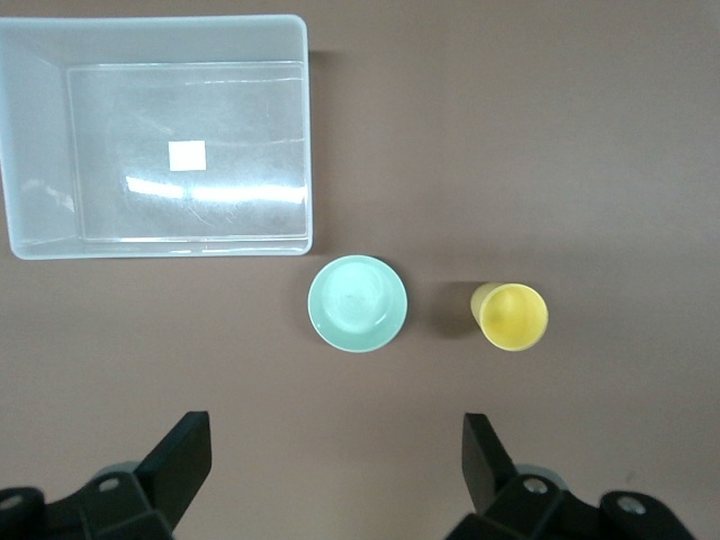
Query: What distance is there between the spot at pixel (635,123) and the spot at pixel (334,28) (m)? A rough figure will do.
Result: 0.39
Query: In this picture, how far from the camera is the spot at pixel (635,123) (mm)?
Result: 542
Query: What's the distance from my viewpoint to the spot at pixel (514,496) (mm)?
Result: 101
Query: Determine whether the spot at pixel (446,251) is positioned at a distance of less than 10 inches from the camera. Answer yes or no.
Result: no
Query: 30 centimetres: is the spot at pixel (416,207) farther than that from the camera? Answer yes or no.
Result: yes
